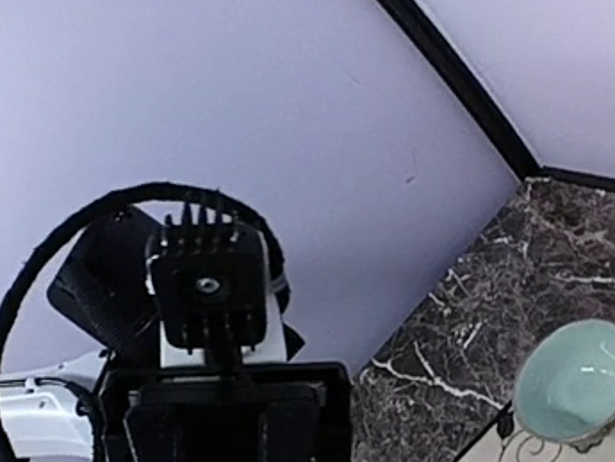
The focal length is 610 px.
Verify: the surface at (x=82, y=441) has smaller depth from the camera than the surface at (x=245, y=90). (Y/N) Y
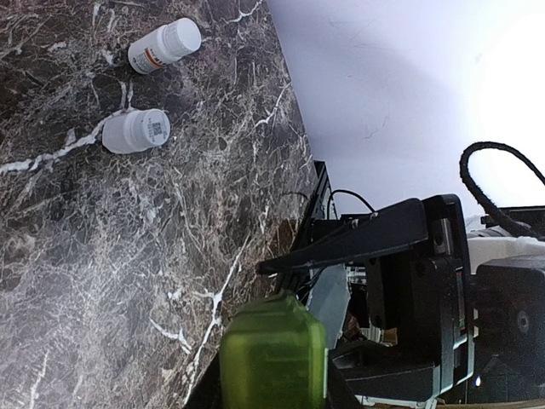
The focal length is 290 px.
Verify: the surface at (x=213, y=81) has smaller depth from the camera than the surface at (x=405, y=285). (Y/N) N
